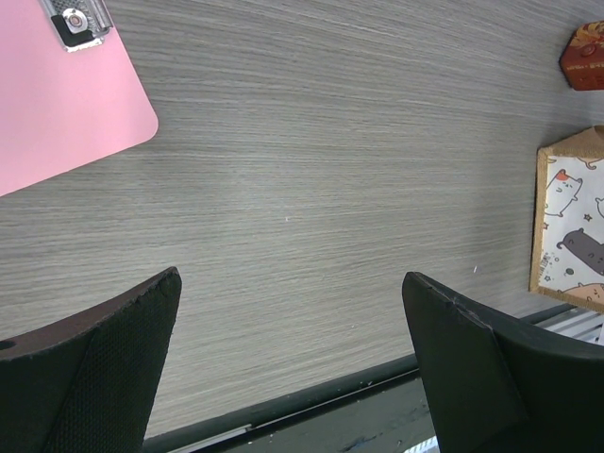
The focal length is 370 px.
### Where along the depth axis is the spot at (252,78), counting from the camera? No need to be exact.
26 centimetres.

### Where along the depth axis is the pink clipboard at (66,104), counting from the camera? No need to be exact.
21 centimetres.

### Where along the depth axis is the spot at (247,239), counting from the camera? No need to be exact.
29 centimetres.

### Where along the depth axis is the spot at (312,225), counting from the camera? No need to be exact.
32 centimetres.

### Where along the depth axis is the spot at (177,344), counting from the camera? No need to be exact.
29 centimetres.

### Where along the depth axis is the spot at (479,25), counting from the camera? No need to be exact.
36 centimetres.

